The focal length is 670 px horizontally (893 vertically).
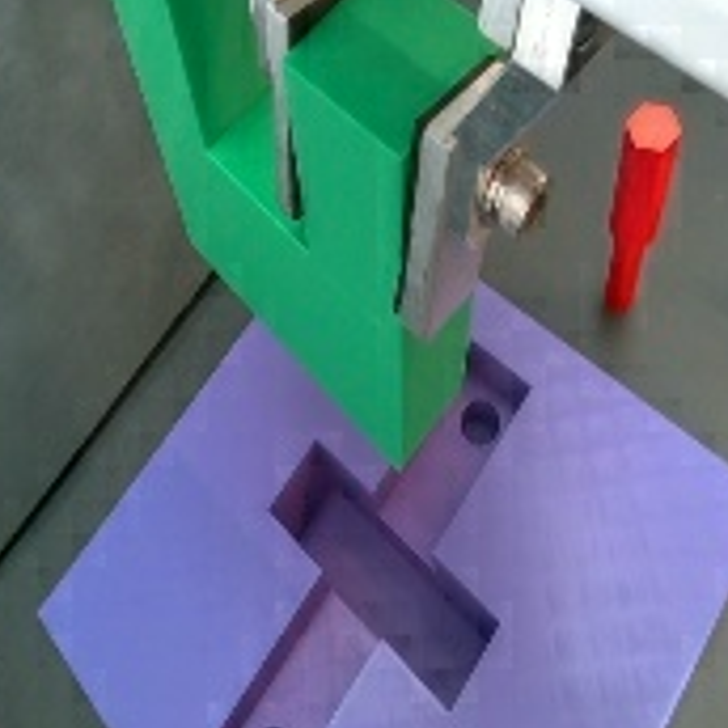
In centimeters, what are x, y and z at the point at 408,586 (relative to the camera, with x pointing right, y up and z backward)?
(2.1, -8.0, -31.9)

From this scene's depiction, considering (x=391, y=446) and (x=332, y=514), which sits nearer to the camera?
(x=391, y=446)

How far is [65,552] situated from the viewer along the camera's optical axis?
37.2cm

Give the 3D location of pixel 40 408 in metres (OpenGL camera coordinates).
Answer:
(-0.191, -0.020, -0.380)

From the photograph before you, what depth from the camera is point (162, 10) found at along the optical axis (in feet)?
0.522

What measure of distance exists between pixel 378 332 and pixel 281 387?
0.562 feet

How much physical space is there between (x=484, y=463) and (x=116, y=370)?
0.226 m

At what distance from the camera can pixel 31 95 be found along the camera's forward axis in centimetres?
37.1

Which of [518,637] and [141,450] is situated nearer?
[518,637]

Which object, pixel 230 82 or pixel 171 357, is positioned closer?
pixel 230 82

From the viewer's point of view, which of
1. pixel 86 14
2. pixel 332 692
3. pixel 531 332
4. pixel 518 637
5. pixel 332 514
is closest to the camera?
pixel 518 637

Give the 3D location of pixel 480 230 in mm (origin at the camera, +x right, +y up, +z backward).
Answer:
(21, 18, -123)

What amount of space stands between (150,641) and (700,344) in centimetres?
30.0

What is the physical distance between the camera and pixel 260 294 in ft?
0.686

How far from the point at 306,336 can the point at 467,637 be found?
158 millimetres

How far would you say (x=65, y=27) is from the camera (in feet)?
1.236

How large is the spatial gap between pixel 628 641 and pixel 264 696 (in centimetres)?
15.2

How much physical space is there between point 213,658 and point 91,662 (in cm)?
5.8

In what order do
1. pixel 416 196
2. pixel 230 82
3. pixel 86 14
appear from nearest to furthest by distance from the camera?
pixel 416 196
pixel 230 82
pixel 86 14

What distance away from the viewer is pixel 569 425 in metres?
0.296

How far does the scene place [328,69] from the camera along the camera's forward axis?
0.130 m

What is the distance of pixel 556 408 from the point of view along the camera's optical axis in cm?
30.1

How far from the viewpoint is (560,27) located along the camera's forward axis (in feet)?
0.327
